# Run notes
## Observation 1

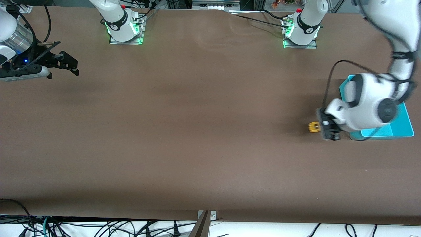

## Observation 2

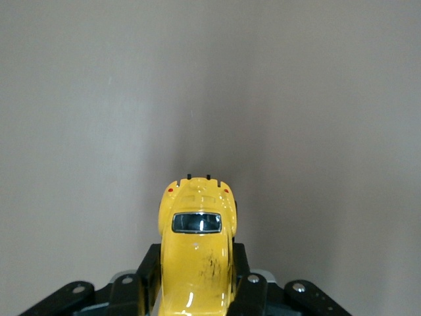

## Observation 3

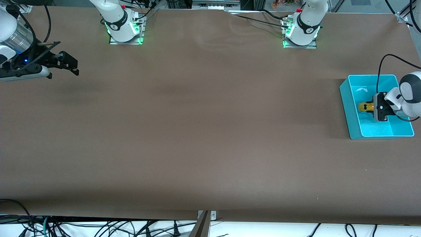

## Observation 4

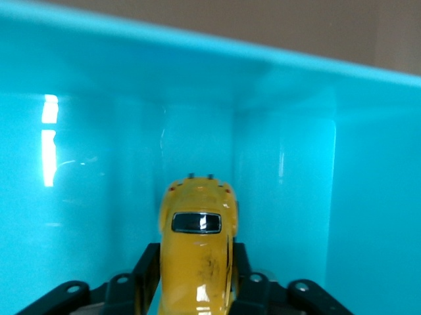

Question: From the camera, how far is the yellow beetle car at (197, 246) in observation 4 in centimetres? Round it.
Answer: about 13 centimeters

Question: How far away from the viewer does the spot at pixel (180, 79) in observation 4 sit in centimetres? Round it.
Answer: about 12 centimeters

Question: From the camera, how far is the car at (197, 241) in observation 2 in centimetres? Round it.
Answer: about 14 centimeters

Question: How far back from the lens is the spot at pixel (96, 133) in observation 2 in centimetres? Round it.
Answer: about 26 centimeters

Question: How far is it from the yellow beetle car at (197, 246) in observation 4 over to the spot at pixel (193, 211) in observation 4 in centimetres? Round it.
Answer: about 2 centimeters

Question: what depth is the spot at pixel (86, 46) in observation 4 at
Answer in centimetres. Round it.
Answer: about 9 centimeters

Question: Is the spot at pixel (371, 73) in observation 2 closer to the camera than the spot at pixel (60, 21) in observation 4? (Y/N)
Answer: N

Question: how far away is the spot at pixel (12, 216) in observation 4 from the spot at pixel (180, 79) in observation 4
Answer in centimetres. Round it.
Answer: about 13 centimeters

